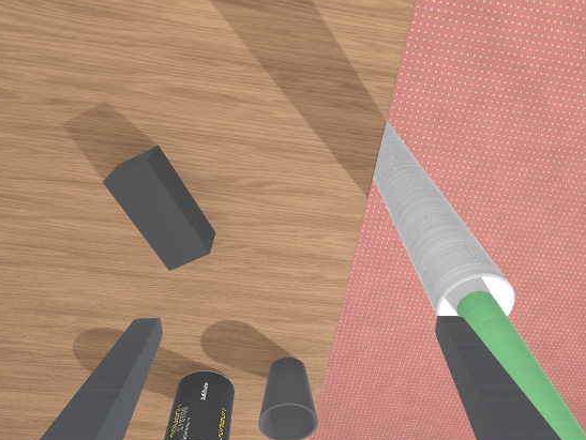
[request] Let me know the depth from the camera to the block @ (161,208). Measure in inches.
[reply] About 16.1 in
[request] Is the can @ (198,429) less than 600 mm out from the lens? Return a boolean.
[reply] True
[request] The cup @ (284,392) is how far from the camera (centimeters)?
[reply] About 49.9 cm
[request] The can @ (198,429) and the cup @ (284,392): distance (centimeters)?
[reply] About 10.1 cm
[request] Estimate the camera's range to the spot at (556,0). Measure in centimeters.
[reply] About 97.4 cm
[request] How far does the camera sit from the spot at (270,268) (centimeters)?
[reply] About 49.2 cm
